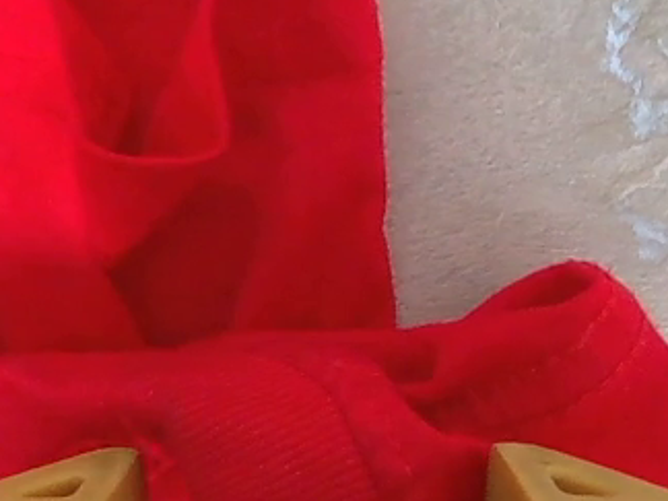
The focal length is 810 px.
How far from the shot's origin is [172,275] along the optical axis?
0.116 m

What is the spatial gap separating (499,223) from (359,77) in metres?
0.032

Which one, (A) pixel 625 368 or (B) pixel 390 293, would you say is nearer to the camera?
(A) pixel 625 368

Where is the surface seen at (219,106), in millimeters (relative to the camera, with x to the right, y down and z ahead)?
(-16, -20, 110)

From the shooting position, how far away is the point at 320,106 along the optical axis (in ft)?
0.364

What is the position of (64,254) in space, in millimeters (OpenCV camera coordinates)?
(-38, 1, 115)

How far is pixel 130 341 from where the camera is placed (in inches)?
4.60

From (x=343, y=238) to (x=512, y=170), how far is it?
0.091 ft

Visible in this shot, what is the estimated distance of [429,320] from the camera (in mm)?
128

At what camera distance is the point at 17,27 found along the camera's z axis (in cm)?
11.0

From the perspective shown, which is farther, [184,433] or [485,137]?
[485,137]

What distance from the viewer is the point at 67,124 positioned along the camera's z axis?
11.1 cm

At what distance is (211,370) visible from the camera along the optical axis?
0.317 ft

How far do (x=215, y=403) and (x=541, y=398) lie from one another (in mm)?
38

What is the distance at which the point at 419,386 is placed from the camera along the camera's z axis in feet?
0.322

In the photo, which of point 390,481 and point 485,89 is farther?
point 485,89

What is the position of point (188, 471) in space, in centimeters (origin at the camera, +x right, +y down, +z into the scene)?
(-1.6, 2.4, 9.0)

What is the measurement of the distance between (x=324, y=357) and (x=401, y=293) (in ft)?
0.100

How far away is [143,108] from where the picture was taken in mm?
114

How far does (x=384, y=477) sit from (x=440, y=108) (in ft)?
0.181
